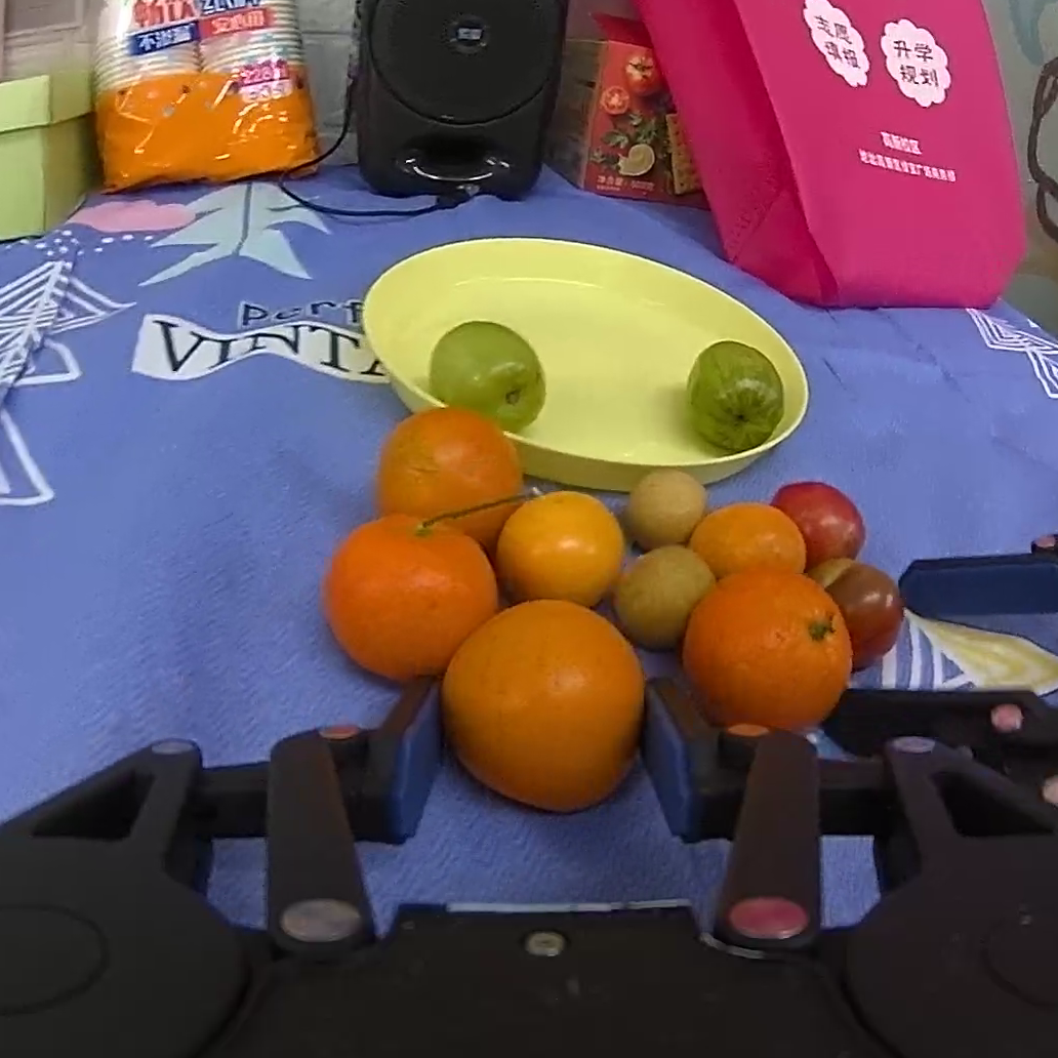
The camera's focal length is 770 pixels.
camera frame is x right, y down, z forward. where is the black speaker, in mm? (-44, -318, 397)
